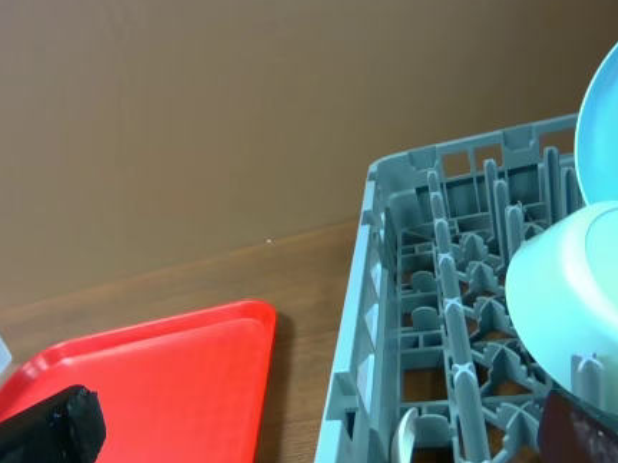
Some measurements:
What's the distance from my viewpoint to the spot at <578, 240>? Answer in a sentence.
The distance between the lens and the spot at <578, 240> is 9.2 in.
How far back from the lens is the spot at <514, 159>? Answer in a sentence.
From the lens, the spot at <514, 159> is about 18.4 in away.
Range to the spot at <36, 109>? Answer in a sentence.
Measured from the camera, the spot at <36, 109> is 22.9 in away.
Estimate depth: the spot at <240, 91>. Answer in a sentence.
The camera is separated from the spot at <240, 91> by 22.2 in.
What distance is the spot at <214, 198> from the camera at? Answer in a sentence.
The spot at <214, 198> has a depth from the camera of 24.6 in.
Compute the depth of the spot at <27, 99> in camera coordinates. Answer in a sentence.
Seen from the camera, the spot at <27, 99> lies at a depth of 22.7 in.
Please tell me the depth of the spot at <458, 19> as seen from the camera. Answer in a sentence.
The spot at <458, 19> has a depth from the camera of 20.5 in.
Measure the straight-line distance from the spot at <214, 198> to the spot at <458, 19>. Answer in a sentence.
The distance from the spot at <214, 198> to the spot at <458, 19> is 14.4 in.
